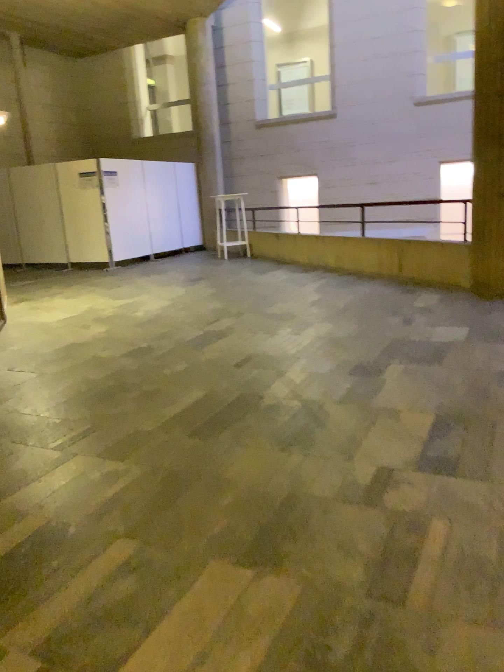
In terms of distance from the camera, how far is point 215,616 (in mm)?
1461

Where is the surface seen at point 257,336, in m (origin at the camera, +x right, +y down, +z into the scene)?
(0.05, 0.06, 4.33)

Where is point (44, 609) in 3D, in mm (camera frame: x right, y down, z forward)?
(-569, 774, 1539)

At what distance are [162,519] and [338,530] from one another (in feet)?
1.98

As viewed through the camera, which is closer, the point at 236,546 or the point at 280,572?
the point at 280,572

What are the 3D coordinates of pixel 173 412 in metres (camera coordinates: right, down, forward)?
(-0.41, 0.44, 2.94)

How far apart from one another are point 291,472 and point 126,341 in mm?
2602

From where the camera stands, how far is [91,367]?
12.7ft

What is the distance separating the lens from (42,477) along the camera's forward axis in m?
2.30

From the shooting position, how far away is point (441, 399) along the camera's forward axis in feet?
9.33

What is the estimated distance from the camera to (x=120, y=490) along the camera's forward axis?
2148mm

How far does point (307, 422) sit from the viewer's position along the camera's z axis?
2684 mm

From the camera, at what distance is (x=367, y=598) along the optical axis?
1.49 metres

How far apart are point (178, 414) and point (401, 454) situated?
1169 millimetres

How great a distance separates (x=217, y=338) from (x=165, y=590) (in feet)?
9.32

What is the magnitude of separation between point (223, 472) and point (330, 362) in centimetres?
151

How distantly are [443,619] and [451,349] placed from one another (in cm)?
253

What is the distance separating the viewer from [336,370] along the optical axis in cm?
342

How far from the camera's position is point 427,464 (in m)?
2.19

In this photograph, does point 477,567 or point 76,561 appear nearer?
point 477,567

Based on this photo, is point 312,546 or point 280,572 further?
point 312,546
